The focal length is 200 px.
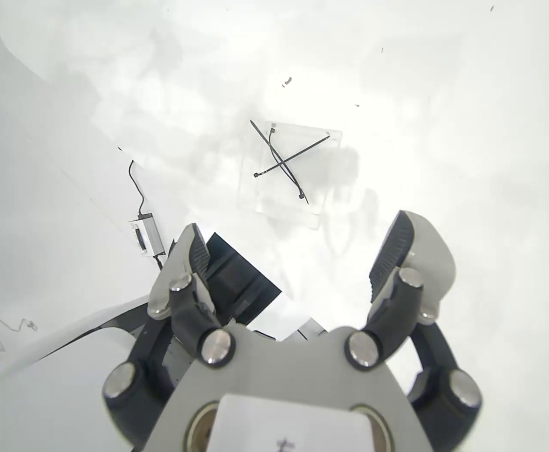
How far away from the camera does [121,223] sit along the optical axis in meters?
1.47

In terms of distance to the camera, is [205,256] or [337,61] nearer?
[205,256]

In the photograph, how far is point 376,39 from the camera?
153 mm

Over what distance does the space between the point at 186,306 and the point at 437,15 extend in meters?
0.27

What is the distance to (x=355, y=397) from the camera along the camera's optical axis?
5.2 centimetres

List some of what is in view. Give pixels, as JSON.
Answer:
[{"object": "clear tray", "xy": [316, 192]}]

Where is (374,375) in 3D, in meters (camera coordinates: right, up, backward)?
(0.028, -0.041, -0.054)

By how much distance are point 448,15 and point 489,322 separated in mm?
289

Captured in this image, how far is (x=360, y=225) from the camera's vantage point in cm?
21.0

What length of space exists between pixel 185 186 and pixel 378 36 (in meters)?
0.28

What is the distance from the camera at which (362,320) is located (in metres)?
0.24

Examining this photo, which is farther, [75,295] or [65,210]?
[75,295]

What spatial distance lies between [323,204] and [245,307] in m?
0.62

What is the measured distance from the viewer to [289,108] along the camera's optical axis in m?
0.20

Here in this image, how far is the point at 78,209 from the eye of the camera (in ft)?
5.31

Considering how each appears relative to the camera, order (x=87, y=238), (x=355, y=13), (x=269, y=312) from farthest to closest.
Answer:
(x=87, y=238), (x=269, y=312), (x=355, y=13)

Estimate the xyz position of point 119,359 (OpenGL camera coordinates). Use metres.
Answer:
(-0.211, -0.182, -0.303)

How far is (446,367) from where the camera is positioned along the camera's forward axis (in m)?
0.06
